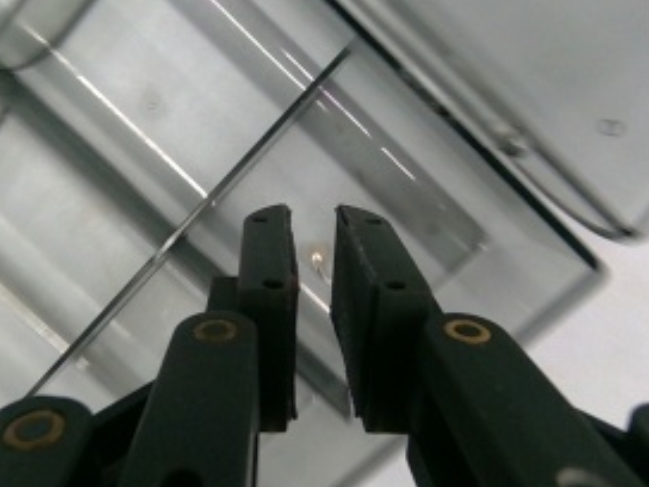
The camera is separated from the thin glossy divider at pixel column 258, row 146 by 13.4 centimetres.
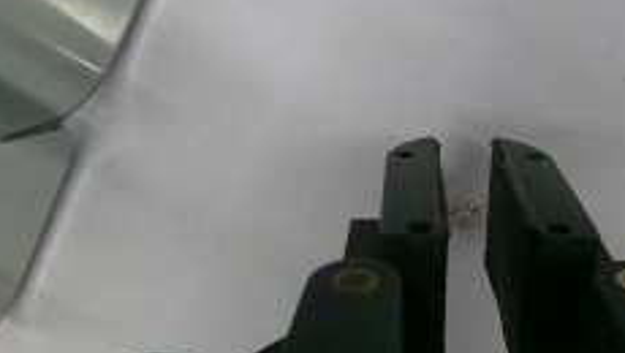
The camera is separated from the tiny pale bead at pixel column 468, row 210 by 11.6 centimetres.
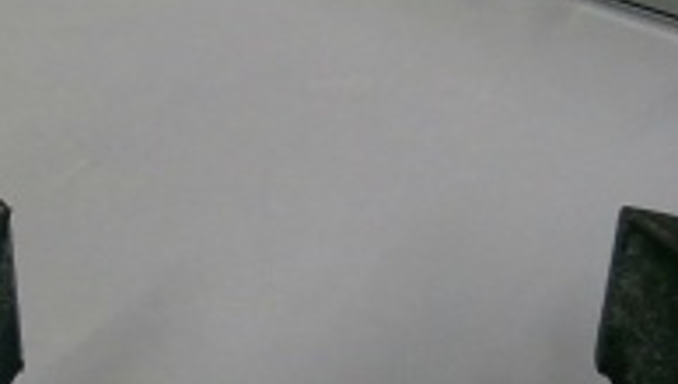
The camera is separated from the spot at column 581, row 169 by 17.6 centimetres.
